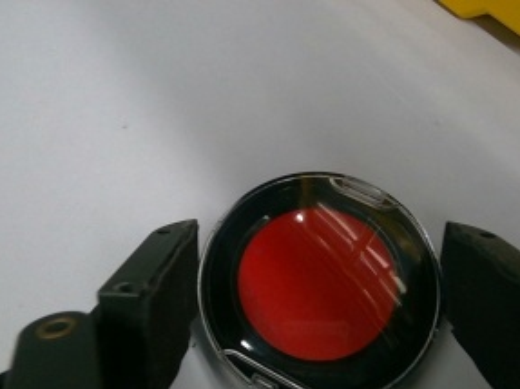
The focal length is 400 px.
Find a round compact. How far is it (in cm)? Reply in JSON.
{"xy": [319, 275], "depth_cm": 10.1}
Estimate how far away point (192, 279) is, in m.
0.088
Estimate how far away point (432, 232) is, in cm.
11.4
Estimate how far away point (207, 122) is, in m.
0.133
